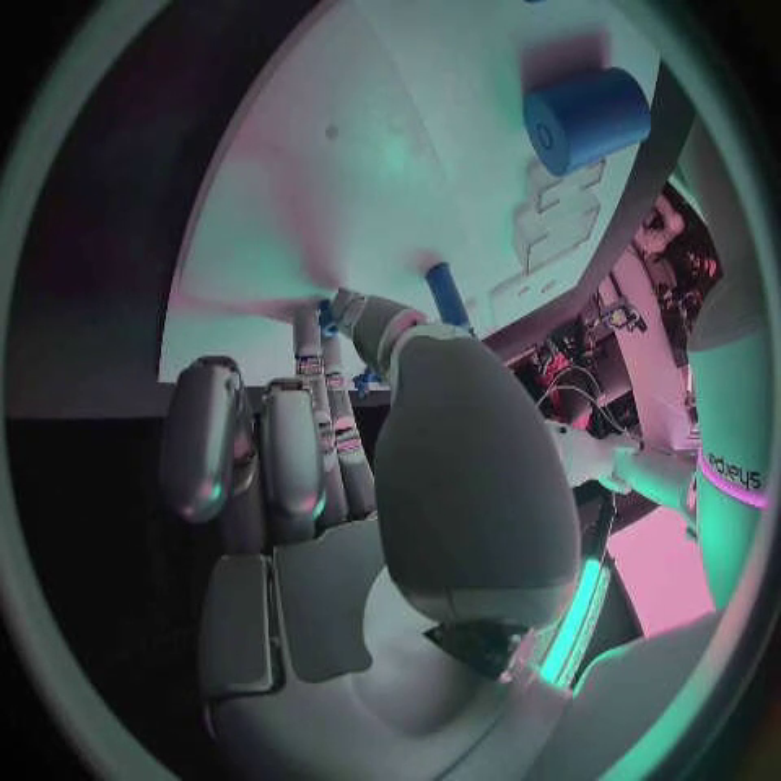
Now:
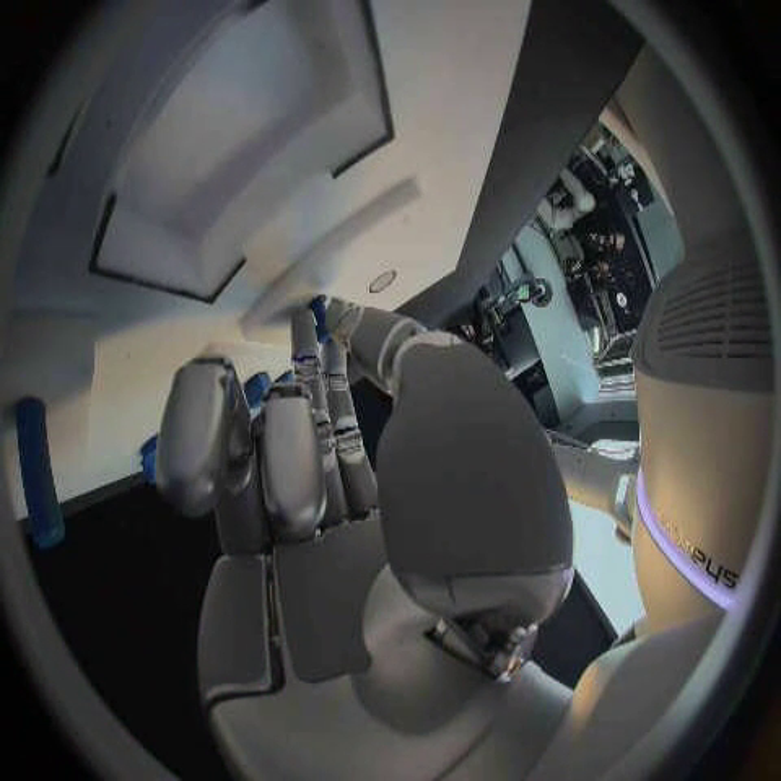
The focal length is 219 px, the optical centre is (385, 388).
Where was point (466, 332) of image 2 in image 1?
[568, 346]
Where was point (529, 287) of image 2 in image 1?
[623, 311]
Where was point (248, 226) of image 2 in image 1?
[547, 254]
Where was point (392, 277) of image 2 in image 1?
[550, 287]
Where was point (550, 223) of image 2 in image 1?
[643, 245]
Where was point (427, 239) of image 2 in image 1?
[570, 267]
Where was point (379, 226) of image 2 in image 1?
[560, 260]
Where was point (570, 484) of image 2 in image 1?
[651, 482]
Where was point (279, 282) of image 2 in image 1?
[519, 276]
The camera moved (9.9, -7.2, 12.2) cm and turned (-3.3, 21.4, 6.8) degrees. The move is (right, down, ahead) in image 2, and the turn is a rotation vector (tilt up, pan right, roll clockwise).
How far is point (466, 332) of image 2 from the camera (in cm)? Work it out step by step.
In image 1: (568, 346)
Lens distortion: too large to triangulate
Depth by eye ≈ 63.0 cm
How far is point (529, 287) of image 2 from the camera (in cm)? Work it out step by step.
In image 1: (623, 311)
Lens distortion: too large to triangulate
Depth by eye ≈ 124.9 cm
